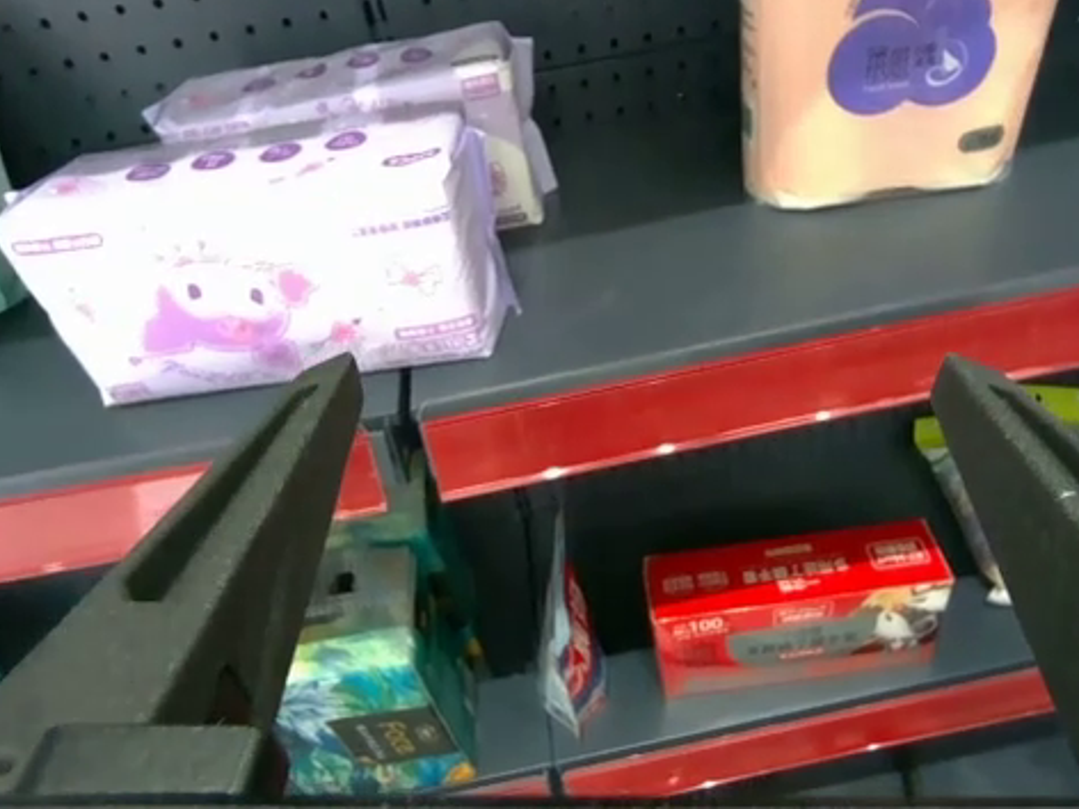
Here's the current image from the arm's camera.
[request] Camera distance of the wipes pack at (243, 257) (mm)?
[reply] Around 348 millimeters
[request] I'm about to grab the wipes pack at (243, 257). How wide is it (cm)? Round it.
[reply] Around 13 centimeters
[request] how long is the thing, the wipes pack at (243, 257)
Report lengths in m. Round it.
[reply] Around 0.23 meters
